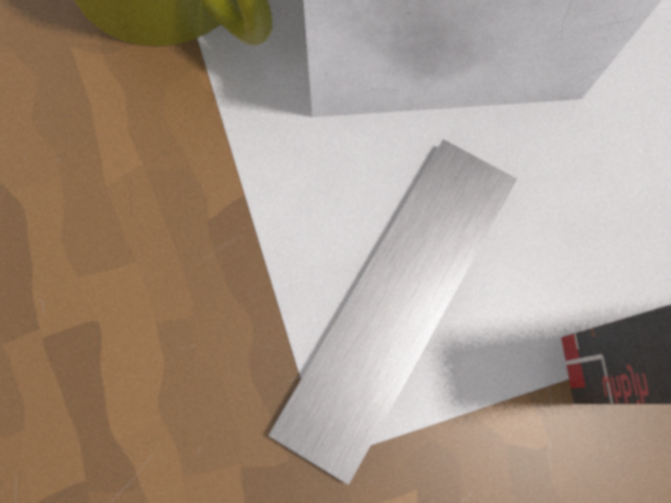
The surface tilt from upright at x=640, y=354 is 0°.
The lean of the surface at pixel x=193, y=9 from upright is 0°.
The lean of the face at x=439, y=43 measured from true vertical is 0°.
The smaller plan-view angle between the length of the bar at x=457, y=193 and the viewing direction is 30°.
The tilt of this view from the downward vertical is 13°.
